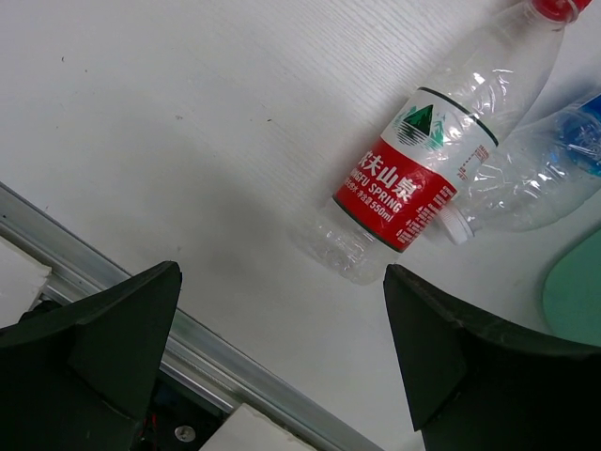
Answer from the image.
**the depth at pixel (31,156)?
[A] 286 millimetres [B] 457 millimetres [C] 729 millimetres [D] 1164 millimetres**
A

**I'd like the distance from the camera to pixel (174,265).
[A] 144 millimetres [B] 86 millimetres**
A

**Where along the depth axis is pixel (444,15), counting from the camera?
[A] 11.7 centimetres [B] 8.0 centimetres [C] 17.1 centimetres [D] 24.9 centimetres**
D

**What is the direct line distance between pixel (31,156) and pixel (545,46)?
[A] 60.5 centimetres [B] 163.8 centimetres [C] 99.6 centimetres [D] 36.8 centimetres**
D

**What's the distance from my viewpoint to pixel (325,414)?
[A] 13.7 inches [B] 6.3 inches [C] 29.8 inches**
A

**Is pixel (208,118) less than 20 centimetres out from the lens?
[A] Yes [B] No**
B

